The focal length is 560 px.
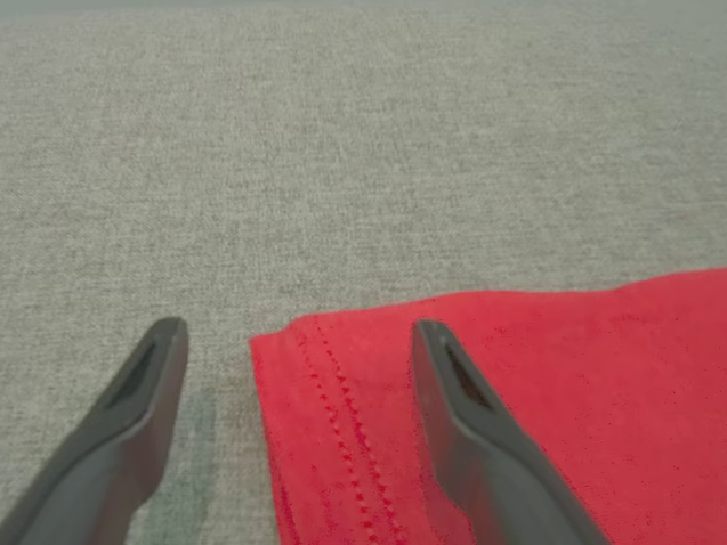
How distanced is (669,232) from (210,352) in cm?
12.2

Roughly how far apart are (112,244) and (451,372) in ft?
0.321

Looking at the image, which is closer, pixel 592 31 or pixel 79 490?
pixel 79 490

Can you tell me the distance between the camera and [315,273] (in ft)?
0.458

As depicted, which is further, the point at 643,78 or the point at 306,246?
the point at 643,78

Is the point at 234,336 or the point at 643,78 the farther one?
the point at 643,78

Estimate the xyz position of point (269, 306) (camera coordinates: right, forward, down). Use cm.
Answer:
(-2.2, 13.2, 0.8)

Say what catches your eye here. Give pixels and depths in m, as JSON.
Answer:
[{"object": "red cloth", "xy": [693, 430], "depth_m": 0.120}]

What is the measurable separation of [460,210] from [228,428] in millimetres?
85

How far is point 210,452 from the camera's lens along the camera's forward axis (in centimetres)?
10.8

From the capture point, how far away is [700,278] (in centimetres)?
14.6

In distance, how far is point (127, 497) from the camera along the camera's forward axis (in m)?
0.071

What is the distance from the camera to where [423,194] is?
0.524 feet

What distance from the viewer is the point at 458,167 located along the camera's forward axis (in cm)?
16.8

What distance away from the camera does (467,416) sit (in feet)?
0.274

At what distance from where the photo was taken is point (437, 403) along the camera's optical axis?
0.089 meters

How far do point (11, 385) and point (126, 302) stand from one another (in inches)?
1.26

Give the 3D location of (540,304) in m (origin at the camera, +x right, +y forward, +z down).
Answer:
(0.042, 0.138, 0.008)
